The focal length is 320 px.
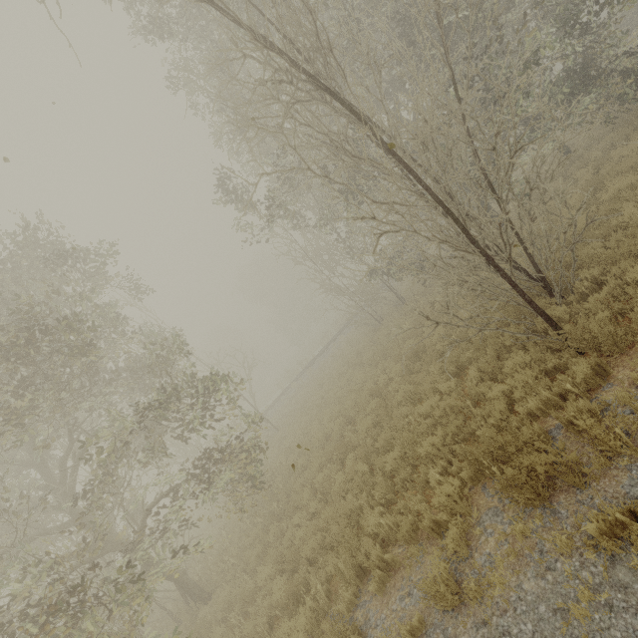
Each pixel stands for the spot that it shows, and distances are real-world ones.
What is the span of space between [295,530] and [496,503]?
642 centimetres

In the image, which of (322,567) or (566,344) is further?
(322,567)

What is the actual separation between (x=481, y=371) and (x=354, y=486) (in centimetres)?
434

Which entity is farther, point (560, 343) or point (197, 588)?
point (197, 588)

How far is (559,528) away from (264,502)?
11561 mm

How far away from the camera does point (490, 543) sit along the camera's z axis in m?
4.49

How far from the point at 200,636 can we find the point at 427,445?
8.86 meters

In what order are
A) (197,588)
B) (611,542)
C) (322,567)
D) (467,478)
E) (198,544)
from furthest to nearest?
1. (197,588)
2. (198,544)
3. (322,567)
4. (467,478)
5. (611,542)

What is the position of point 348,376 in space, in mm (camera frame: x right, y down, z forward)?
(1600, 3119, 17359)

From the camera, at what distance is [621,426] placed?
3922 millimetres

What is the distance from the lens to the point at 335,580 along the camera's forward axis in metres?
6.35

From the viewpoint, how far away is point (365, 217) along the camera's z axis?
17.4 ft

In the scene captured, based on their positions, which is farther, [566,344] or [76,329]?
[76,329]

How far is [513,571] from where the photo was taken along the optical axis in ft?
13.1

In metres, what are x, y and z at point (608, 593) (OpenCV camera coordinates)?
(2.88, 2.73, 3.17)

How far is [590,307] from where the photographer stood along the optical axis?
595 centimetres

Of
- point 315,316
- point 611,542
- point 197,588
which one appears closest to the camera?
point 611,542

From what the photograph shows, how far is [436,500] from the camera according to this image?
5.18 m

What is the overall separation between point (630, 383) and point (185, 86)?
55.9 feet

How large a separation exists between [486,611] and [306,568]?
16.1 feet

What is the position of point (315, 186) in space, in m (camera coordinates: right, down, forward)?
(-0.16, -6.20, 14.98)

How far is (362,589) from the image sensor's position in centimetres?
584

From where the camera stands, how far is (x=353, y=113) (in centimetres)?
542
